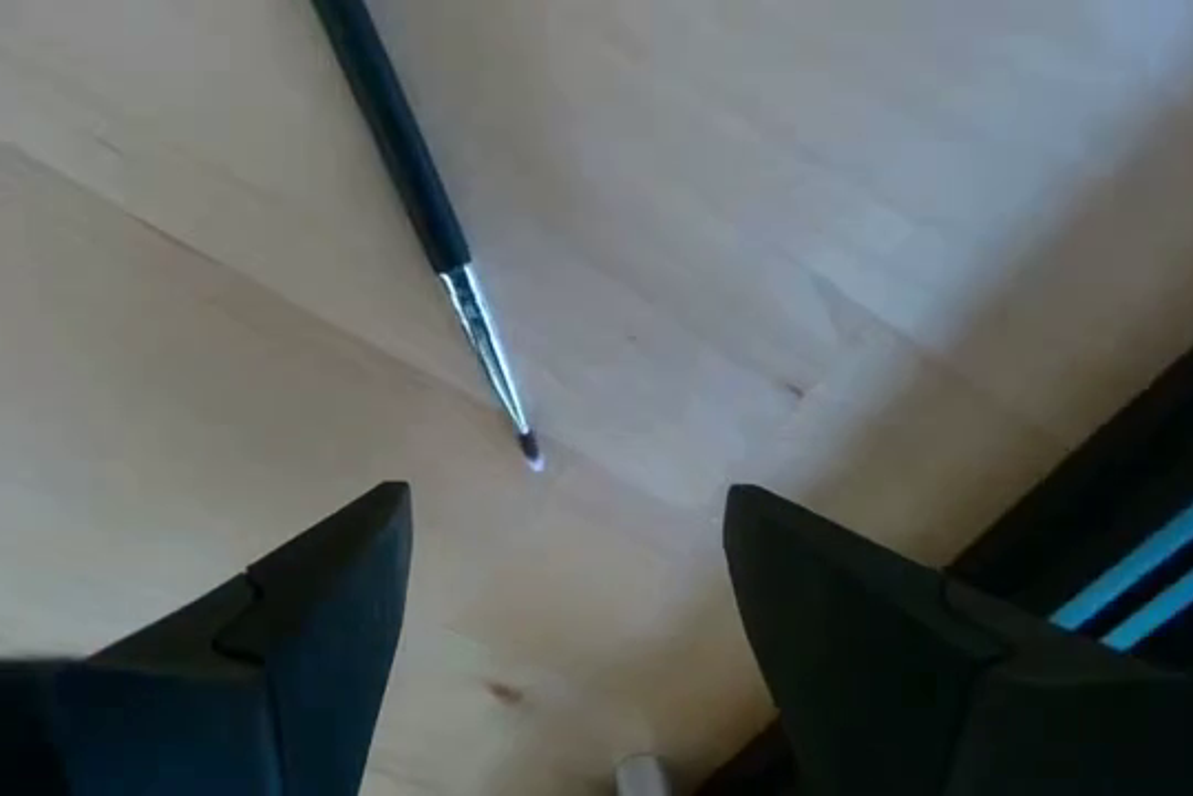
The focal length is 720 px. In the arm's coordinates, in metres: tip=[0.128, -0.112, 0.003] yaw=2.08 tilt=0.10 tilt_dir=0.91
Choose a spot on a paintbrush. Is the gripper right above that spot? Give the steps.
Paintbrush: pixel (425, 215)
Where the gripper would land: (565, 452)
Error right in the picture ≈ -0.023 m
Error up in the picture ≈ 0.041 m
Picture right, in the arm's axes = (cos(yaw), sin(yaw)) = (cos(2.08), sin(2.08)) = (-0.487, 0.873)
Picture up, in the arm's axes = (-sin(yaw), cos(yaw)) = (-0.873, -0.487)
Move = error right * picture right + error up * picture up = -0.023 * (-0.487, 0.873) + 0.041 * (-0.873, -0.487) = (-0.025, -0.040) m
New position = tip + move = (0.128, -0.112) + (-0.025, -0.040) = (0.103, -0.152) m
Distance to move = sqrt((-0.025)^2 + (-0.040)^2) = 0.047 m
Lined up (within 0.02 m)? 0.047 >= 0.02, so no
